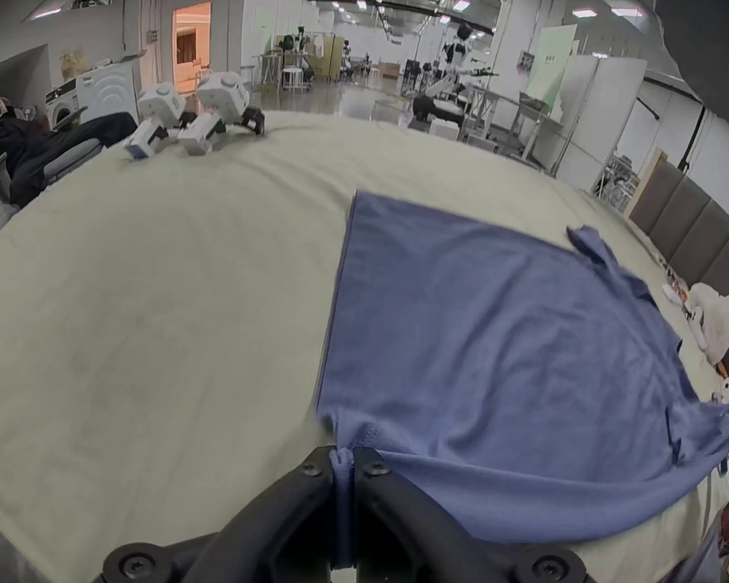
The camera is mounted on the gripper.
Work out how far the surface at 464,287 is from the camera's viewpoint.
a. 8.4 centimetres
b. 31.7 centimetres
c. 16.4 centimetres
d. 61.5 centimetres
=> b. 31.7 centimetres
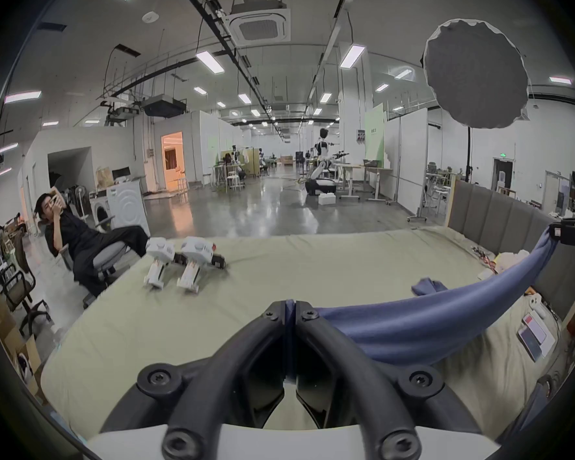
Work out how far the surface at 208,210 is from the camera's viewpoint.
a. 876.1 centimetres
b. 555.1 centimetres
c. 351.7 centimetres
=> c. 351.7 centimetres
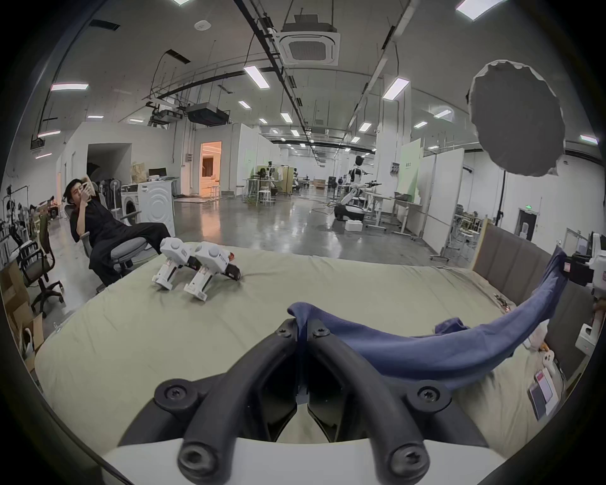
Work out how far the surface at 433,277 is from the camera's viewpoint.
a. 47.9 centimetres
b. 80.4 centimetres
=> b. 80.4 centimetres
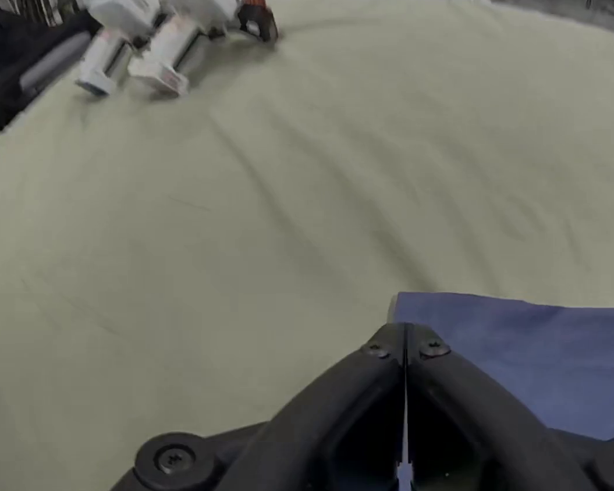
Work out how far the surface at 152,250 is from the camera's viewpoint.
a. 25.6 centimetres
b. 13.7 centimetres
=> a. 25.6 centimetres
